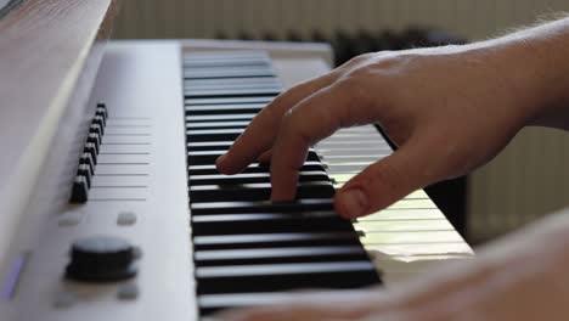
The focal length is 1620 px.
depth reading for the black key near x=286, y=277:
82.4 centimeters.
nearer of the point at x=483, y=117 and the round knob near x=101, y=259:
The round knob near x=101, y=259.
sensor-to-point at x=277, y=235 distance:
88.7 centimeters.
3D distance between the black key near x=286, y=277 and the point at x=513, y=86:
24.9 centimeters.
the round knob near x=101, y=259 ↔ the point at x=277, y=235 distance:
12.6 centimeters.
the point at x=483, y=117 → the point at x=127, y=251 length:
27.1 centimeters.
